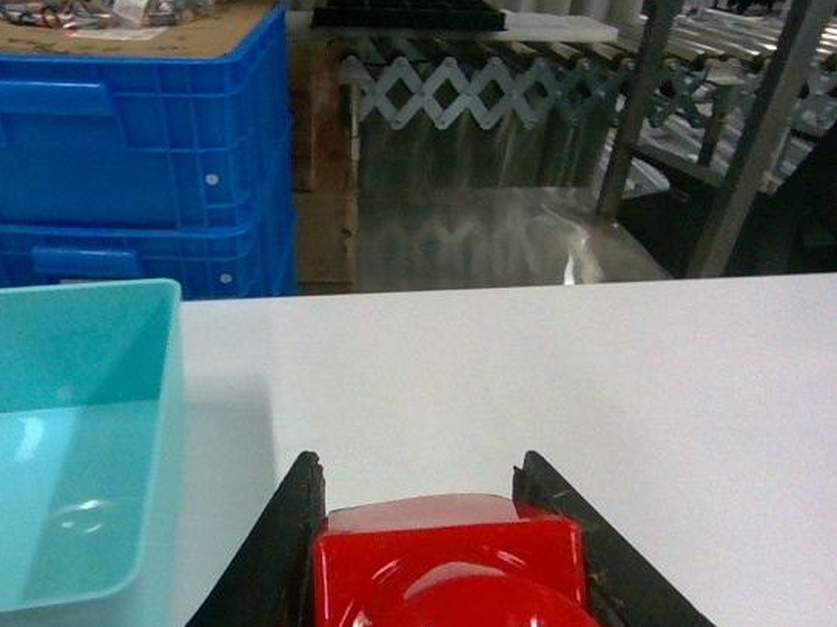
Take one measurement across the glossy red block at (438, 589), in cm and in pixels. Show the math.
Actual size ≈ 3.1 cm
Endpoints: (316, 589), (584, 589)
Size in pixels = 584 - 316 = 268 px
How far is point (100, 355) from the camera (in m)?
0.433
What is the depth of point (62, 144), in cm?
55.8
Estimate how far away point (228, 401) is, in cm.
46.9
